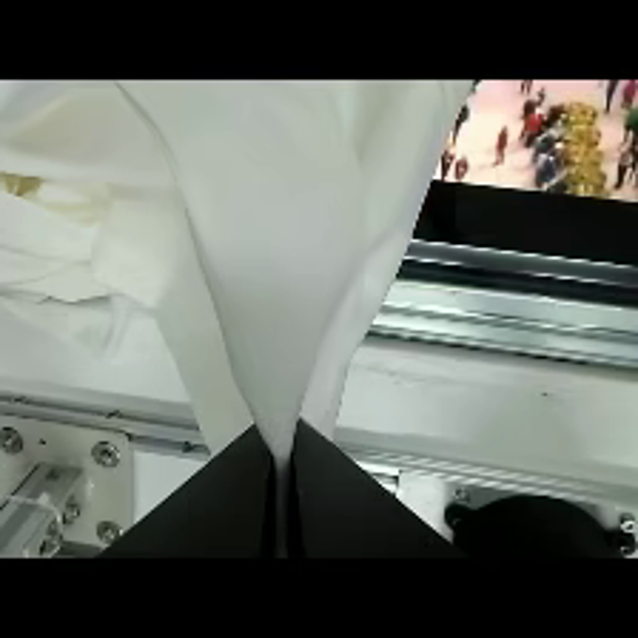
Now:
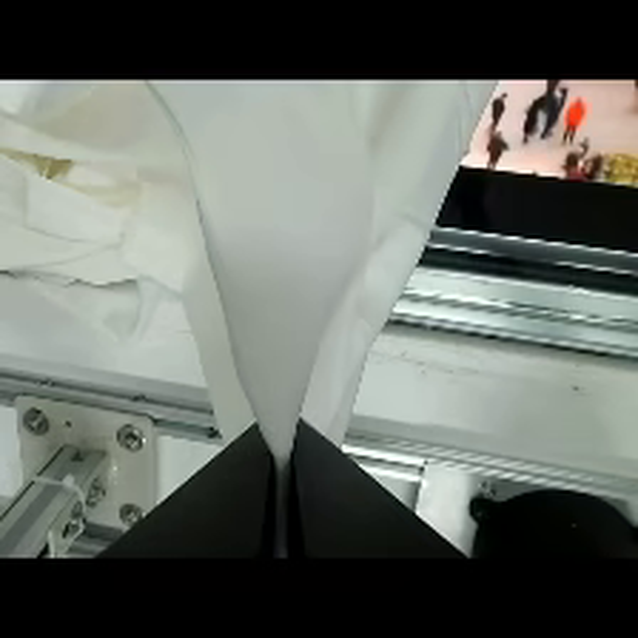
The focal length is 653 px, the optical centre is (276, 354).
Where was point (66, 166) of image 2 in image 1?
[36, 184]
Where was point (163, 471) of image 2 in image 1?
[140, 486]
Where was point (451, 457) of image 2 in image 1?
[426, 465]
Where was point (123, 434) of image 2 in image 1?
[98, 451]
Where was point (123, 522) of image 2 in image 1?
[101, 539]
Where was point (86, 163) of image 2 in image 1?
[55, 180]
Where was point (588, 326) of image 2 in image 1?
[559, 334]
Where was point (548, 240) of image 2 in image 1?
[520, 252]
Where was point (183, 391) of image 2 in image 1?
[159, 406]
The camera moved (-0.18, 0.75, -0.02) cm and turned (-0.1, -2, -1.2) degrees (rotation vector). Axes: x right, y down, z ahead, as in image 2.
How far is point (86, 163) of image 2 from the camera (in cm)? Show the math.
In image 1: (55, 180)
Lens distortion: small
With the camera's turn undone = (55, 180) rotated by (0.1, 2, 1.2) degrees = (84, 176)
Disparity in y = 176 − 163 = 13 px
Pixels from centre = 176 − 354 = -178 px
Depth = (focal length × move down − pixels from centre × move ahead) / disparity = (653 × 0.75 − (-178) × (-0.02)) / 13 = (489.75 − 3.56) / 13 = 486.19 / 13 = 37.4 cm
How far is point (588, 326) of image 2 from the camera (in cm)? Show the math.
In image 1: (559, 334)
Lens distortion: small
With the camera's turn undone = (559, 334) rotated by (0.1, 2, 1.2) degrees = (587, 339)
Disparity in y = 339 − 326 = 13 px
Pixels from centre = 339 − 354 = -15 px
Depth = (focal length × move down − pixels from centre × move ahead) / disparity = (653 × 0.75 − (-15) × (-0.02)) / 13 = (489.75 − 0.3) / 13 = 489.45 / 13 = 37.6 cm
